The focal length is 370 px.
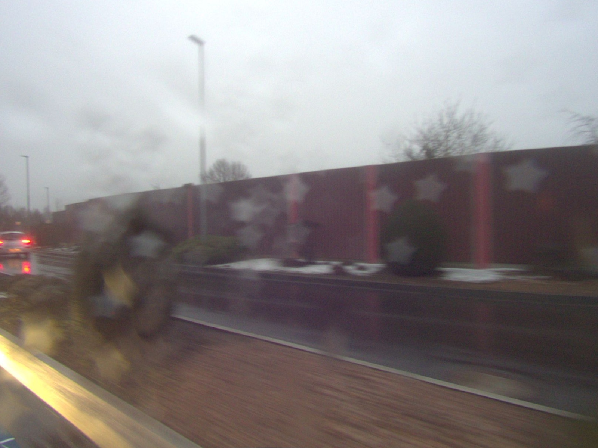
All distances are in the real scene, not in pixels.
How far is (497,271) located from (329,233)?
4.96 m

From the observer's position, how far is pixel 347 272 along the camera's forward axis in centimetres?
972

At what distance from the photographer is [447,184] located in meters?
10.4

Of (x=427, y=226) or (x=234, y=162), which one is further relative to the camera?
(x=234, y=162)

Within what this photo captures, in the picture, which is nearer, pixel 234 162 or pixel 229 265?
pixel 229 265

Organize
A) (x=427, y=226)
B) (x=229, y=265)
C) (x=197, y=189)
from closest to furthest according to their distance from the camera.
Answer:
(x=427, y=226) → (x=229, y=265) → (x=197, y=189)

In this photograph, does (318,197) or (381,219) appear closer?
(381,219)

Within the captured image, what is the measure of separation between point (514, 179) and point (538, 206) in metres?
0.82

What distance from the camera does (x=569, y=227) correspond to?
30.6ft

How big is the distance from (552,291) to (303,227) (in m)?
6.38

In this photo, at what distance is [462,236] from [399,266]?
2.28 m

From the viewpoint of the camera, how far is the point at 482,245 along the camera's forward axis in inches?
395

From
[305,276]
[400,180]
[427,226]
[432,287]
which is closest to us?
[432,287]

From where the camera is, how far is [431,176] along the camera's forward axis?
34.8 ft

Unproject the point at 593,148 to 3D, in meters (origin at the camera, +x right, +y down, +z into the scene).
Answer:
(6.77, -1.70, 9.12)

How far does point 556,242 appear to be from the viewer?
8.72m

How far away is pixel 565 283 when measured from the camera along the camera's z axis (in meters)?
7.45

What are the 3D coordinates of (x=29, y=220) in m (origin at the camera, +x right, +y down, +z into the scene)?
(-24.41, -0.32, 32.14)

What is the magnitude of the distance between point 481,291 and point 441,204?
338cm

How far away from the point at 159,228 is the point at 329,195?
8.45 meters

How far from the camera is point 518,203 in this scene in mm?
9662

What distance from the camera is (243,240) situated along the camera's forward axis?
13364 mm

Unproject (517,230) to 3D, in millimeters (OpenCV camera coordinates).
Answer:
(5402, 160, 9658)
